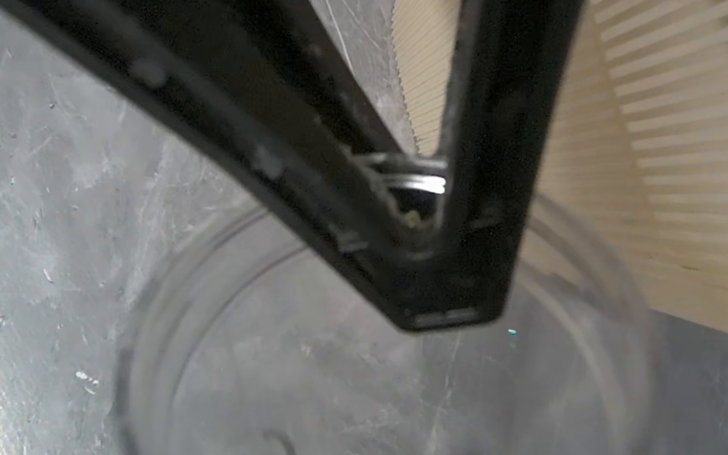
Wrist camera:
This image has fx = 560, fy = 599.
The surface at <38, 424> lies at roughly 305 mm from the camera.
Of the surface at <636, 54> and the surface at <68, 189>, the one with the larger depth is the surface at <68, 189>.
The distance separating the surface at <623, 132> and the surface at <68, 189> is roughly 276 mm.
